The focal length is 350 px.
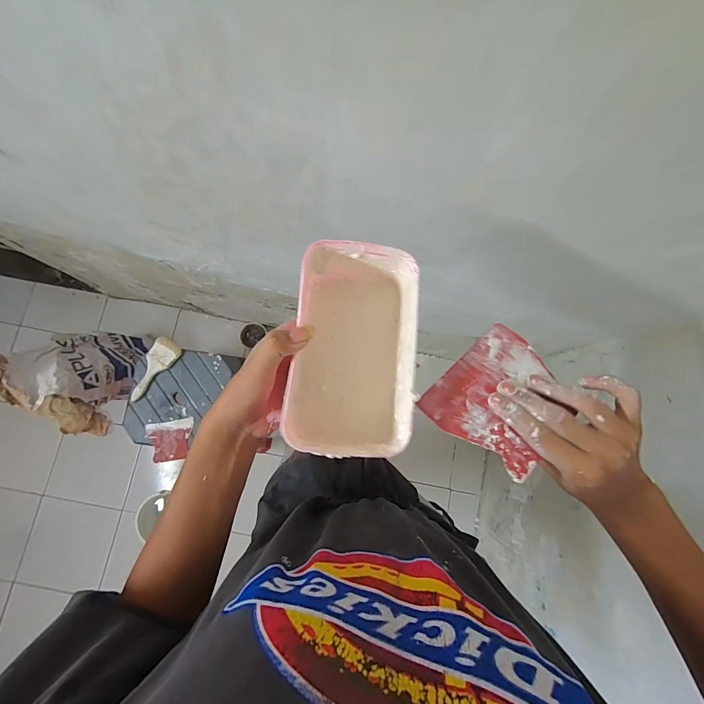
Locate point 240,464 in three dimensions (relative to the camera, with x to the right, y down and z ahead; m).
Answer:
(-0.107, 0.108, 0.332)

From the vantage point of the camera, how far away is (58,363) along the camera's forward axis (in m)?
1.01

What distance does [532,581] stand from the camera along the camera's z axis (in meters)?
0.95

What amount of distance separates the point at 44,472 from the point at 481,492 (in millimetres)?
1696

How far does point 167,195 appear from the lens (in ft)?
1.84

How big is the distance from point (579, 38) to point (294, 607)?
0.42m

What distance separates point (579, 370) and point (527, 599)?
64.2 centimetres

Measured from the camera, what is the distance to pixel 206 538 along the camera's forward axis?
1.071 feet

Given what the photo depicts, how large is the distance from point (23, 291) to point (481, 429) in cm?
192.3

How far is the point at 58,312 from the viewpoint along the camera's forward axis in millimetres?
1467

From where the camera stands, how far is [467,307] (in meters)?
0.76

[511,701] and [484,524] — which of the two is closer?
[511,701]

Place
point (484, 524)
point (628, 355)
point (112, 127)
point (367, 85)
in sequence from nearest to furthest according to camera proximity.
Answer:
point (367, 85) → point (112, 127) → point (628, 355) → point (484, 524)

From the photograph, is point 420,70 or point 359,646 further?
point 420,70

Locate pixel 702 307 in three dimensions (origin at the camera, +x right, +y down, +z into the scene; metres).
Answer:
(0.612, -0.077, 0.605)

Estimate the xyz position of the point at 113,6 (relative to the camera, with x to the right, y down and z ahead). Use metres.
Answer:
(-0.192, -0.278, 0.279)

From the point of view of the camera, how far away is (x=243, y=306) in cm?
122.4

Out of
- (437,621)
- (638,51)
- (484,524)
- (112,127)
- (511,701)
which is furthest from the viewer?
(484,524)

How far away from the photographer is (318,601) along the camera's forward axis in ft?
0.70

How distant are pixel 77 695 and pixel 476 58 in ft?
1.65

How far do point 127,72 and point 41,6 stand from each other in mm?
66

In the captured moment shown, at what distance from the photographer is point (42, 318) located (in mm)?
1452

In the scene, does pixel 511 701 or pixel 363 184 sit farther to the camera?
pixel 363 184
